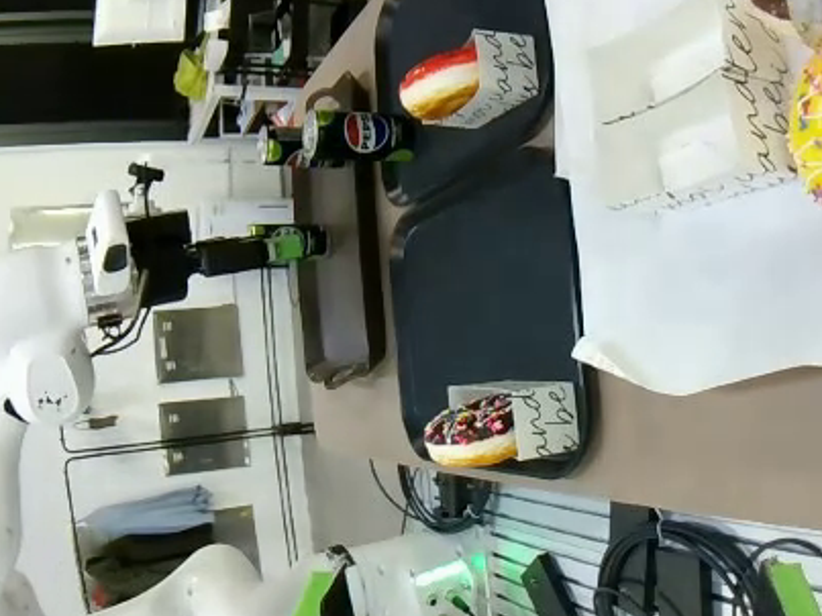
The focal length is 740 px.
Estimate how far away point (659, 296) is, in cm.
45.3
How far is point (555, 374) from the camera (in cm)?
54.9
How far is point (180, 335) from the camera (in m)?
3.139
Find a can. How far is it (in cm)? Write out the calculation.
Location: (339, 137)
Opposite edges: (304, 137), (413, 137)
Size in pixels = 413 - 304 = 109 px
Real size ≈ 10.8 cm
Distance = focal length * real size / size in pixels = 740 * 10.8 / 109 = 73.3 cm
